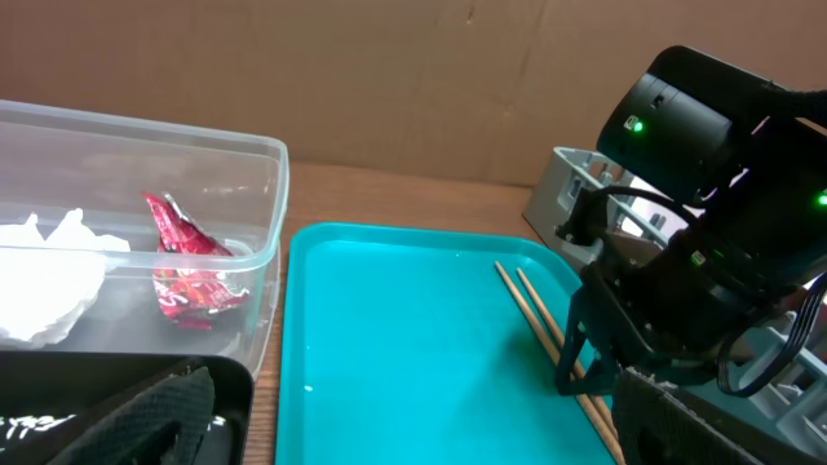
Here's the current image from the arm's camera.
[request] Distance from the jaw tips to the paper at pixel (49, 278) along the approach axis?
A) 0.23 meters B) 0.11 meters C) 0.51 meters
[reply] B) 0.11 meters
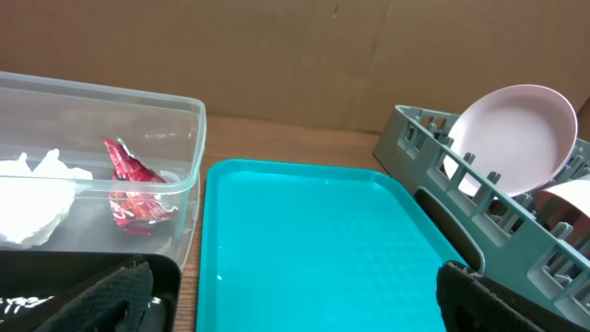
[request] Distance from the jaw tips to the teal tray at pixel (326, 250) along the approach axis?
A) 1.02 meters B) 0.34 meters C) 0.19 meters D) 0.59 meters
[reply] C) 0.19 meters
